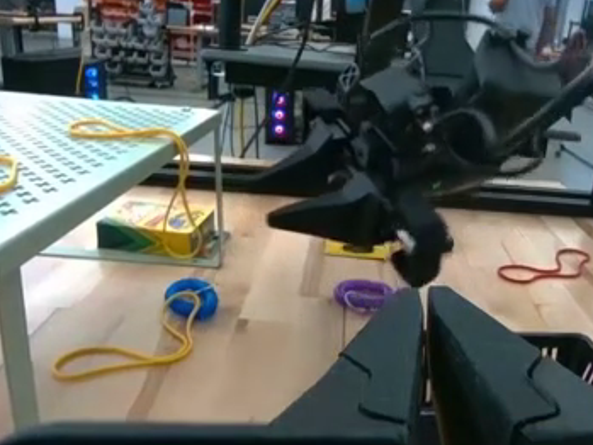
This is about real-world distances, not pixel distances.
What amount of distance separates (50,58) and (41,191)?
4521 millimetres

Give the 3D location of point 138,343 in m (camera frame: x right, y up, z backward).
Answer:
(-0.116, -0.091, -0.435)

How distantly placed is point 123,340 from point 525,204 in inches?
22.46

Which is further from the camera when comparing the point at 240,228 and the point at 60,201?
the point at 240,228

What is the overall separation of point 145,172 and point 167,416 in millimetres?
153

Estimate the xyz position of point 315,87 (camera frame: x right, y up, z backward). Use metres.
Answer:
(0.044, 0.293, -1.193)

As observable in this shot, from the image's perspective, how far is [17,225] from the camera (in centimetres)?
23.4

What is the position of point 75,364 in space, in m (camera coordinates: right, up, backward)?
(-0.151, -0.099, -0.409)

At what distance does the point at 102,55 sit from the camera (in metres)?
4.300

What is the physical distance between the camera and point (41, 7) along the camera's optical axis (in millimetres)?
4351

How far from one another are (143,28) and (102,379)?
420.5 centimetres

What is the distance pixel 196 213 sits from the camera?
62.9 centimetres

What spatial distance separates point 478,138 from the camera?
1.306 feet

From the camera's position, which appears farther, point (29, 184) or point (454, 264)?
point (454, 264)

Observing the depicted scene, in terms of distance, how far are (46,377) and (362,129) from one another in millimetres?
281

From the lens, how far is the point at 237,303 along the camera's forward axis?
1.633ft

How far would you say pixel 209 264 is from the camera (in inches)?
22.46

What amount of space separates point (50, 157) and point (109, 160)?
33mm

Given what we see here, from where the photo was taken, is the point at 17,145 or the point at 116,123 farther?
the point at 116,123

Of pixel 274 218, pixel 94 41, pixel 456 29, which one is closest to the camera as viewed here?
pixel 274 218

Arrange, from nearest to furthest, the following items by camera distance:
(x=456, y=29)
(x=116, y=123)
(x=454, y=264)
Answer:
1. (x=116, y=123)
2. (x=456, y=29)
3. (x=454, y=264)

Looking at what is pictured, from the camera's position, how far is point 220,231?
0.576 metres

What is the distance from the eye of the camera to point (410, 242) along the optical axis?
1.203 ft
